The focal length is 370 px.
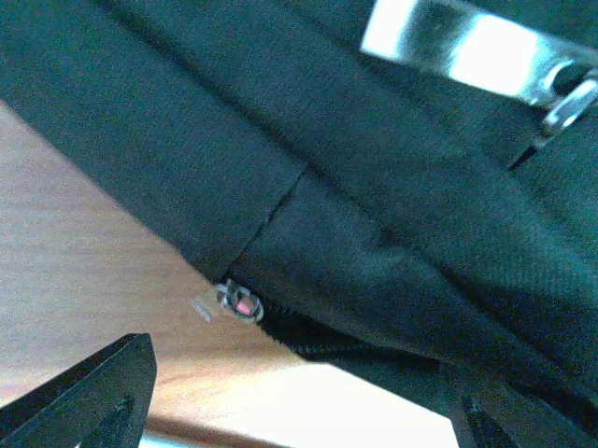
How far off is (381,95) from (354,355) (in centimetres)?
8.4

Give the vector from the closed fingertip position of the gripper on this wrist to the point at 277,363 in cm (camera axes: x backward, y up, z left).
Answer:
(-3.8, -1.6, 0.7)

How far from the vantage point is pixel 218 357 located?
5.21 inches

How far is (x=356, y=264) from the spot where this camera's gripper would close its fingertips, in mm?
31

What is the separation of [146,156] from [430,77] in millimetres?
96

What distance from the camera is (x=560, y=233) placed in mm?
104

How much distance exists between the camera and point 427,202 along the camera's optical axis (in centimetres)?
10.8

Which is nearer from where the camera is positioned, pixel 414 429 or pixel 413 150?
pixel 413 150

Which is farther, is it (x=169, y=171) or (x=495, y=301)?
(x=169, y=171)

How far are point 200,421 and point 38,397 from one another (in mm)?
80

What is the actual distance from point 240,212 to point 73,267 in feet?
0.222

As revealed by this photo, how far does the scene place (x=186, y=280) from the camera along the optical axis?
0.134 meters

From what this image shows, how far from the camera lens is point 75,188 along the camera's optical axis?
13.3 cm

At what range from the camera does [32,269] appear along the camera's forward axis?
13.1cm

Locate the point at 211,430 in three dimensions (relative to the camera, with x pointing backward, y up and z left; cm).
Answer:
(-13.1, -7.4, 3.0)

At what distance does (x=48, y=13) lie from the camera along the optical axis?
125 millimetres

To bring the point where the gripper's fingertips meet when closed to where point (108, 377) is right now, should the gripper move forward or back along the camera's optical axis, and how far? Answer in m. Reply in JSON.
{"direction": "back", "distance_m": 0.022}

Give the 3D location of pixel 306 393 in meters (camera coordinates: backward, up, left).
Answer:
(-0.133, -0.061, -0.004)

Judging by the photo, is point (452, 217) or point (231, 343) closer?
point (452, 217)

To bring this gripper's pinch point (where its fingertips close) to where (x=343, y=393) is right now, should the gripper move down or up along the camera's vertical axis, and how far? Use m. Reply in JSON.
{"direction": "down", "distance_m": 0.027}

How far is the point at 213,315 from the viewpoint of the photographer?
0.437 feet

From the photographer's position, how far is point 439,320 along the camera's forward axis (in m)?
0.099

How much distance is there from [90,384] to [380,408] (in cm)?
10.4

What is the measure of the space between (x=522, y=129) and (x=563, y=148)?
0.013 meters

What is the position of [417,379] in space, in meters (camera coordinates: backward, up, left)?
(-0.115, -0.049, -0.039)
